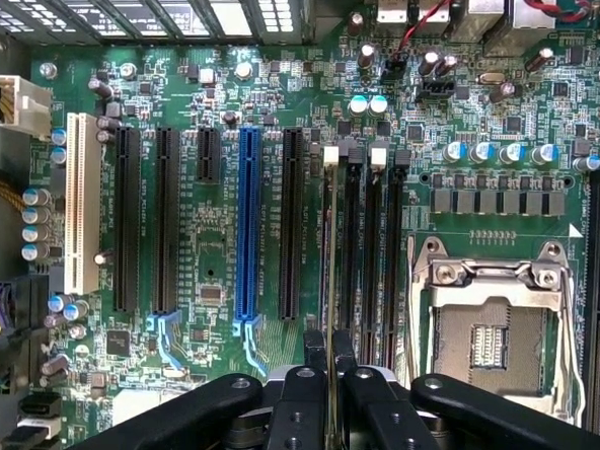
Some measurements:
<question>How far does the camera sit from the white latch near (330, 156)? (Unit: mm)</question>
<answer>~175 mm</answer>
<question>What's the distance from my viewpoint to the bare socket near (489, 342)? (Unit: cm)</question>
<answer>~18.7 cm</answer>
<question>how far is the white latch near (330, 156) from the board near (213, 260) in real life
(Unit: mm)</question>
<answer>~77 mm</answer>
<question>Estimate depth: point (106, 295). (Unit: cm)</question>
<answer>~19.9 cm</answer>
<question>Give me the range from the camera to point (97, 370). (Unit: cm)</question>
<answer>~20.0 cm</answer>
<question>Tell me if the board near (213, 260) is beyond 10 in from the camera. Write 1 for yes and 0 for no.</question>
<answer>0</answer>
